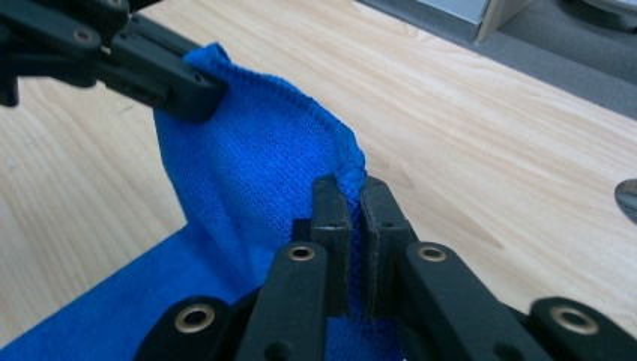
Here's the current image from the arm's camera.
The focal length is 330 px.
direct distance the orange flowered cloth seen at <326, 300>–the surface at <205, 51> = Can't see any orange flowered cloth
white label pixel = No white label in this image
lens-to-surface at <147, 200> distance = 24.8 cm
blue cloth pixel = <256, 173>
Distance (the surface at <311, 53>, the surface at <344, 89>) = 6.9 cm
